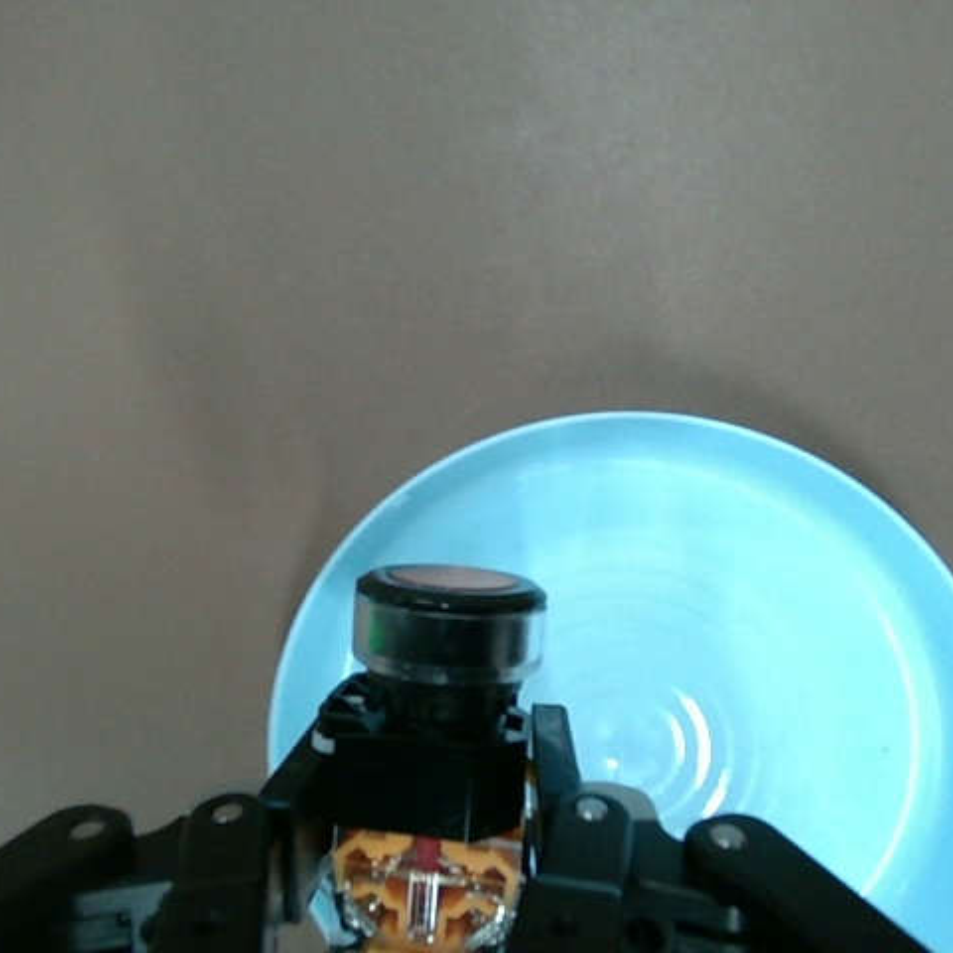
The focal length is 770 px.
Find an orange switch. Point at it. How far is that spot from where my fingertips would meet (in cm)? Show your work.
Where the fingertips would meet: pixel (438, 776), depth ≈ 16.4 cm
Orange switch: pixel (445, 646), depth ≈ 13.3 cm
Ahead = object depth - fingertip depth = 13.3 - 16.4 = -3.1 cm
Right of the fingertips ≈ 0.3 cm
Down from the fingertips ≈ -3.4 cm
Total distance = √(ahead² + right² + down²) = √((-3.1)² + 0.3² + (-3.4)²) = 4.6 cm
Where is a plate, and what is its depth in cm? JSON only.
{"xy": [801, 658], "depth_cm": 19.4}
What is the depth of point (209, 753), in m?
0.225
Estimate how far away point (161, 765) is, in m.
0.227
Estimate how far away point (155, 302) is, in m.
0.210
